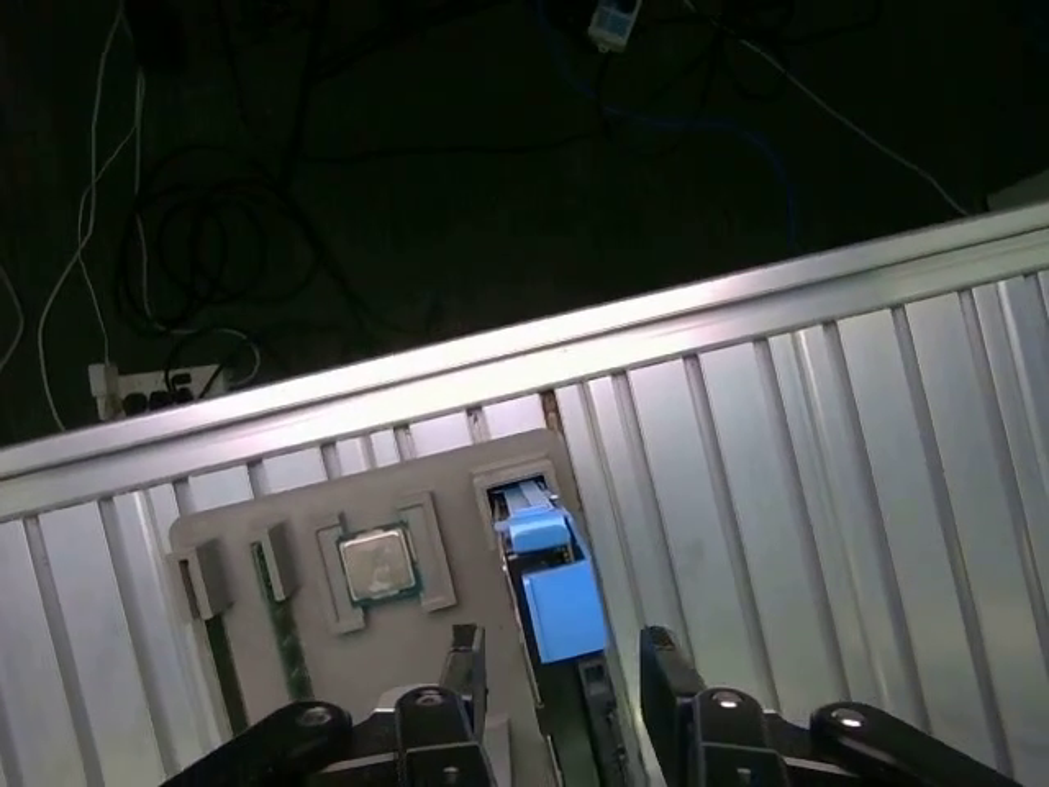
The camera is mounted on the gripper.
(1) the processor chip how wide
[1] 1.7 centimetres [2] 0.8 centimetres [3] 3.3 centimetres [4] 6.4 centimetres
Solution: [3] 3.3 centimetres
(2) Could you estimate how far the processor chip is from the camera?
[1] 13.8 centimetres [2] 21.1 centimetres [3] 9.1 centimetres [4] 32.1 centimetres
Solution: [4] 32.1 centimetres
